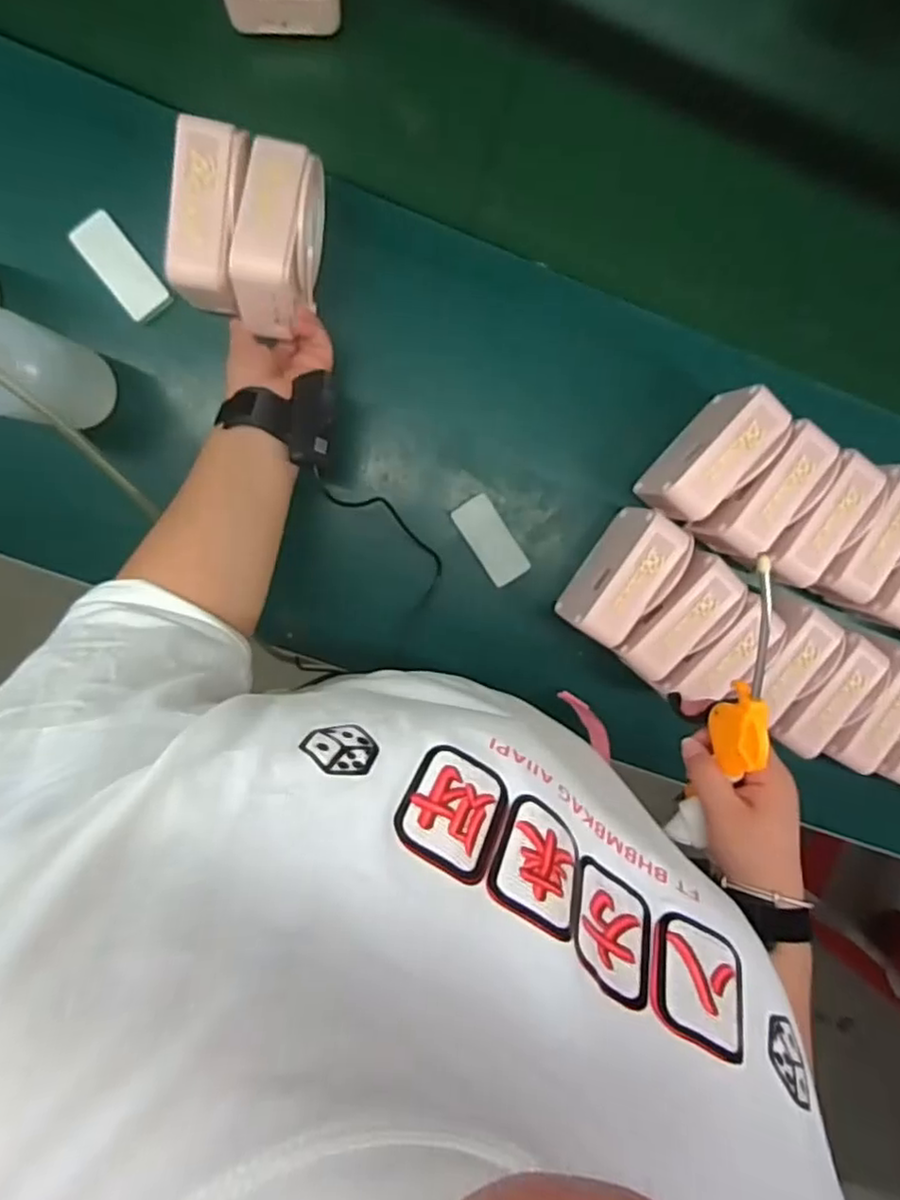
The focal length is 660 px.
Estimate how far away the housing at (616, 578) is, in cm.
64.1
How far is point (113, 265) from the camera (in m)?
0.591
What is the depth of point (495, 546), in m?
0.664
